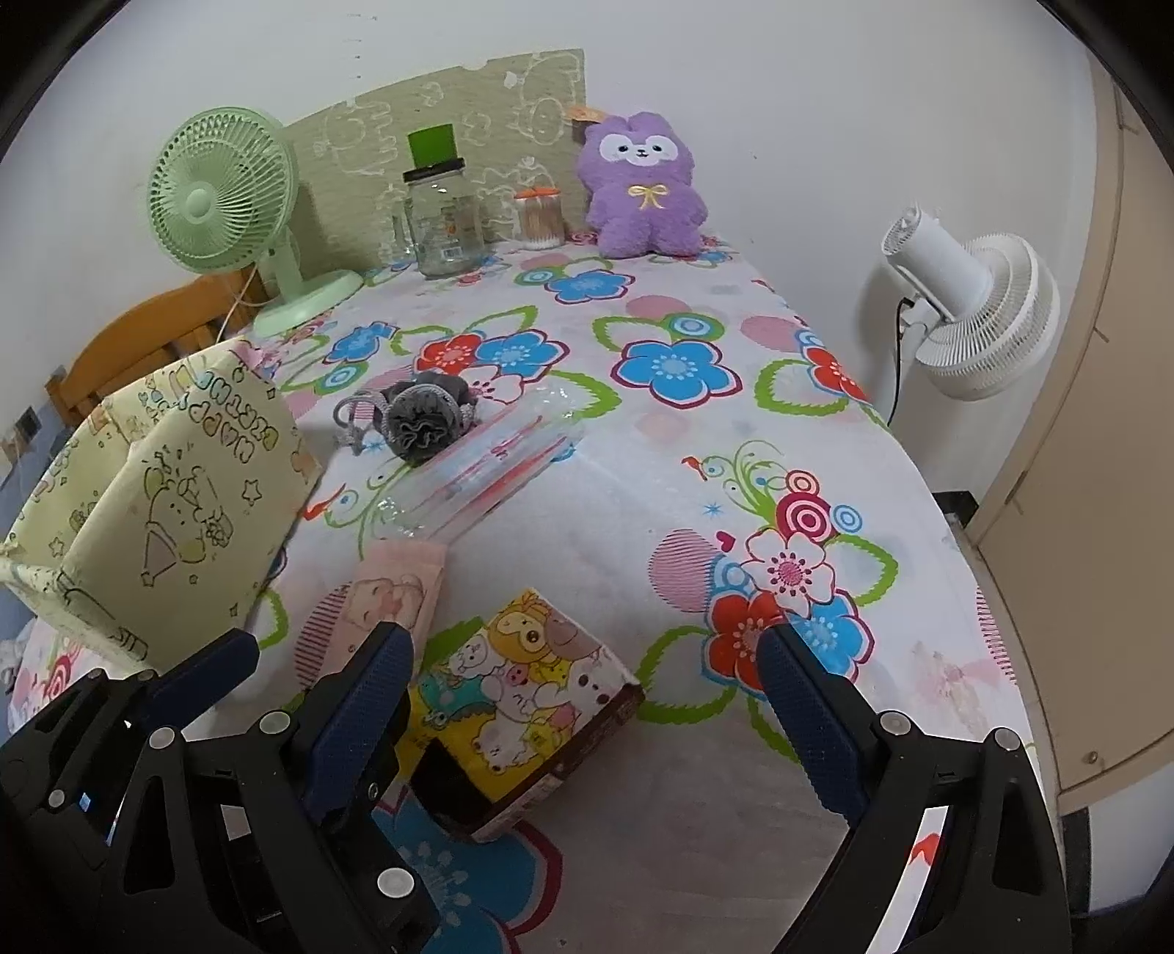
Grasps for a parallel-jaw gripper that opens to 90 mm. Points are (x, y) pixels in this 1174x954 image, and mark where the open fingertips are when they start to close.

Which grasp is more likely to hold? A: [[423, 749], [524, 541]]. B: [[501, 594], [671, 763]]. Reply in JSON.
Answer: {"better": "B", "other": "finger_hits_object"}

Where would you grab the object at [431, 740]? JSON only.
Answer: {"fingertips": [[474, 858], [569, 616]]}

